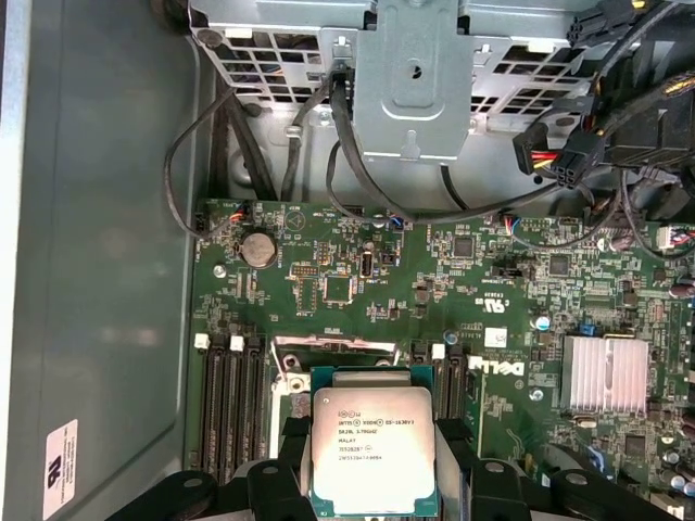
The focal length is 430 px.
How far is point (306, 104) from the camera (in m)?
0.258
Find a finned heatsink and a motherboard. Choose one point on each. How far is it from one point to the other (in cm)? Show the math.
Finned heatsink: pixel (604, 369), depth ≈ 24.5 cm
Motherboard: pixel (556, 350), depth ≈ 25.7 cm
Gap across the image ≈ 2.4 cm
Depth gap = 25.7 − 24.5 = 1.2 cm
Straight-line distance = √(gap across the image² + depth gap²) = √(2.4² + 1.2²) = 2.7 cm
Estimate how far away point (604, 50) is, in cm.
18.4
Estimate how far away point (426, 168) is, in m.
0.272
